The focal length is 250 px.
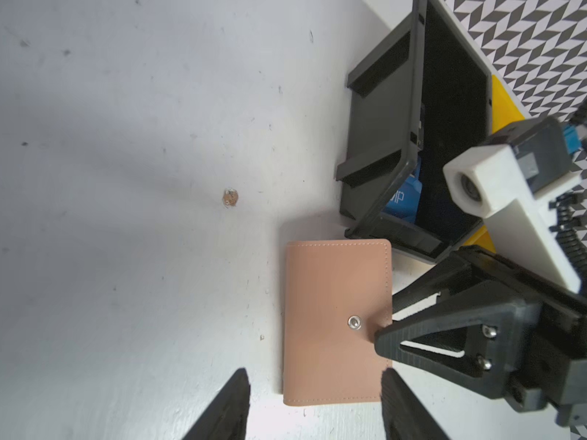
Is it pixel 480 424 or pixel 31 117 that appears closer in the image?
pixel 31 117

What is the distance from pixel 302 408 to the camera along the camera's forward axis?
182 millimetres

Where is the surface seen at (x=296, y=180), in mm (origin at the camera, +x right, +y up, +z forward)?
(4, 29, 205)

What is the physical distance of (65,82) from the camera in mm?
140

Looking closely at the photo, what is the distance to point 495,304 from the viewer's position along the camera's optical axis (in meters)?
0.13

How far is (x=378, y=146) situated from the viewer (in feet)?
0.61

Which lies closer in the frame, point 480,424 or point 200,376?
point 200,376

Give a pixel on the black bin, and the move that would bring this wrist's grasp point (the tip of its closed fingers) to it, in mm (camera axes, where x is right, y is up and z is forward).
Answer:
(378, 125), offset (63, 125, 103)

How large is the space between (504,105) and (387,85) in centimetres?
17.3

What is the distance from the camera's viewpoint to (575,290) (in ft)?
0.41

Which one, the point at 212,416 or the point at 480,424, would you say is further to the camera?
the point at 480,424

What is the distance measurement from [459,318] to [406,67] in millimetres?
164

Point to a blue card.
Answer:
(403, 196)

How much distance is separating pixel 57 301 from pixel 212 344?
0.268 ft

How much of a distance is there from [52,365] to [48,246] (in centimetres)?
5.4

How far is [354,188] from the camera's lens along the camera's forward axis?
20.6 cm

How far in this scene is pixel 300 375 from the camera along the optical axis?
16.4cm

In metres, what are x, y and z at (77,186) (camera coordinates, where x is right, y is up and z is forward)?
(-0.113, 0.016, 0.136)

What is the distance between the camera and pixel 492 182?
0.12 meters
